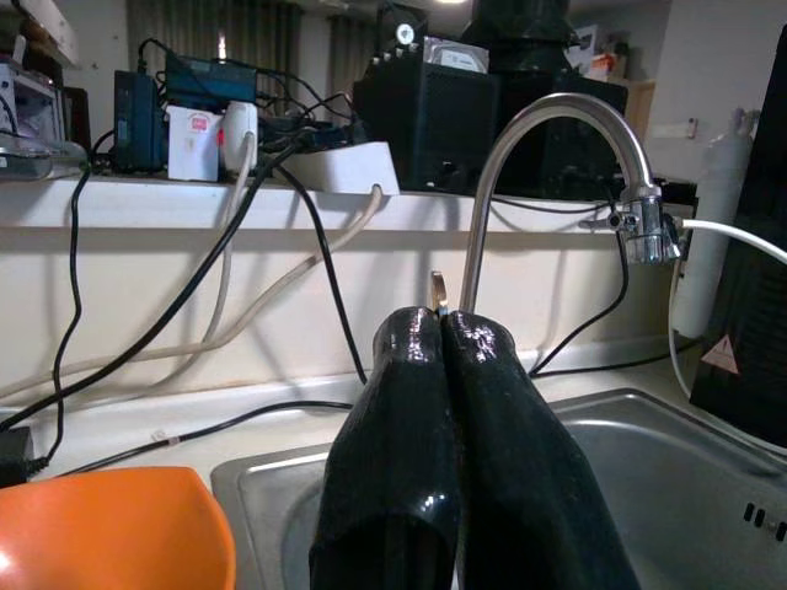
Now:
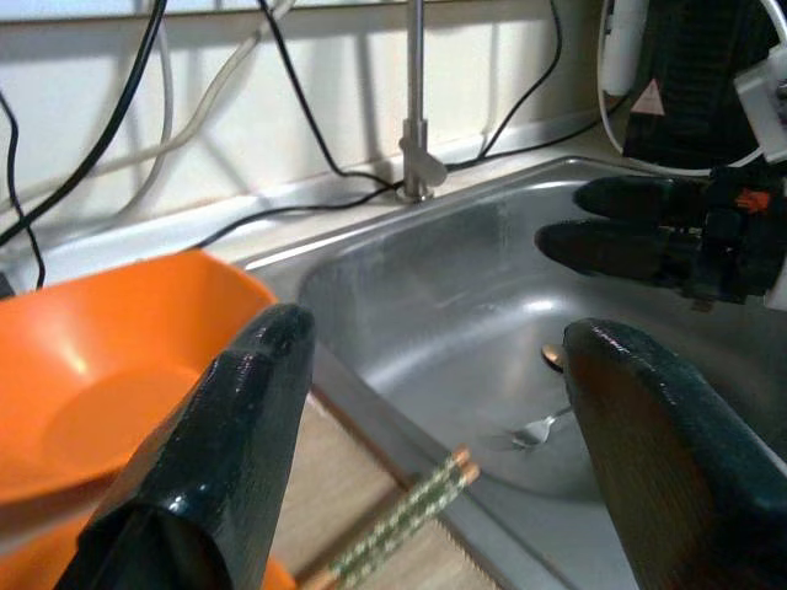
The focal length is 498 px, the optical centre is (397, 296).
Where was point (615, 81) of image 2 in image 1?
[687, 324]
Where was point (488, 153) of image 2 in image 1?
[542, 369]
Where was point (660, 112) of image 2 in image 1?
[734, 370]
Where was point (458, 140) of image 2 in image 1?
hidden
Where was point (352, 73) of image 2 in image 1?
[409, 283]
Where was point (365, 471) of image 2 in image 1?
out of view
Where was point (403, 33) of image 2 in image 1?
[464, 253]
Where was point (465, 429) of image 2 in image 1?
out of view
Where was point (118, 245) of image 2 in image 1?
[144, 416]
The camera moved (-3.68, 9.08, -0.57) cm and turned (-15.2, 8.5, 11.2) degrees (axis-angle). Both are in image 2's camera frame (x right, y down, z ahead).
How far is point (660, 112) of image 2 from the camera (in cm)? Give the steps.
In image 1: (734, 370)
Lens distortion: small
Corrected for the turn = (734, 370) rotated by (15.2, -8.5, -11.2) degrees = (634, 182)
Disparity in y = 182 - 112 = 70 px
Pixels from centre = 182 - 296 = -114 px
Depth = (focal length × move down - pixels from centre × move ahead) / disparity = (498 × 9.08 - (-114) × (-0.57)) / 70 = (4521.84 - 64.98) / 70 = 4456.86 / 70 = 63.7 cm
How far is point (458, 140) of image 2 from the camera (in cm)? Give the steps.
In image 1: hidden, so can't triangulate
Depth by eye ≈ 68.1 cm
